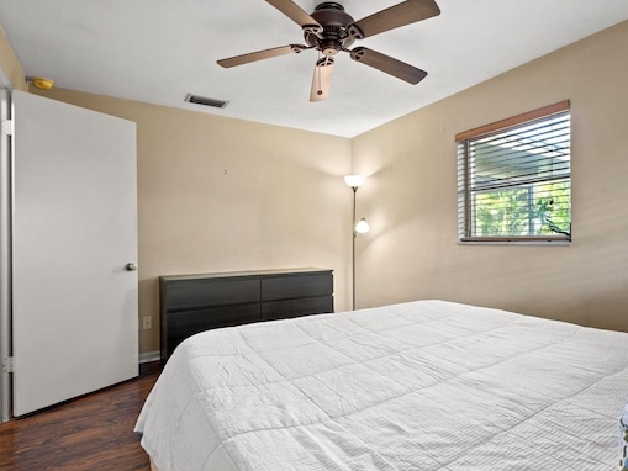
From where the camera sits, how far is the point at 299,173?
4308 mm

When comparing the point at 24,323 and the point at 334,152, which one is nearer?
the point at 24,323

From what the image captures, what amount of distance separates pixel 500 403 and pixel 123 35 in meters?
2.78

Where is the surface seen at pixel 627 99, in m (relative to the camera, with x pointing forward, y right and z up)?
(2.07, 1.86, 0.81)

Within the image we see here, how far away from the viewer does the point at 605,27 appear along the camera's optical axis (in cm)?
215

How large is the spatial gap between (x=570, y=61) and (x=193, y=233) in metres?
3.41

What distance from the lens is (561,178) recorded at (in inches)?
96.3

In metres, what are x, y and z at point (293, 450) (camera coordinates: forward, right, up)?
(0.87, -0.05, -0.50)

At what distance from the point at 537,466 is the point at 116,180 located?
3.19 meters

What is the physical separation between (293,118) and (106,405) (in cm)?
297

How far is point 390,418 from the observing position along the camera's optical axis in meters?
1.01

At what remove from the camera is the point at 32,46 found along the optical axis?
2.54 meters

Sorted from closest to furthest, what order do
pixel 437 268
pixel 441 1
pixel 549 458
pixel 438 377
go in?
pixel 549 458
pixel 438 377
pixel 441 1
pixel 437 268

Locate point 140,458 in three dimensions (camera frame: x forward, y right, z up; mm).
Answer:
(1963, -887, -1145)

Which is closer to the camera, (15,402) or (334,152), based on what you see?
(15,402)

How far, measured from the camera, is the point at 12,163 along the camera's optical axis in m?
2.54

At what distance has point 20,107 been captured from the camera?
8.38 ft

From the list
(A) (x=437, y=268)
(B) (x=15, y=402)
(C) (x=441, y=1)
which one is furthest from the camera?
(A) (x=437, y=268)

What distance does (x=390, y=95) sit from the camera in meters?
3.23

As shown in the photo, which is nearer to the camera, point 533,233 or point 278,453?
point 278,453

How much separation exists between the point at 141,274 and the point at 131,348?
70 cm

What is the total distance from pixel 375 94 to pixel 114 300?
2.74 meters

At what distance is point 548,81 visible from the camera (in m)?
2.48
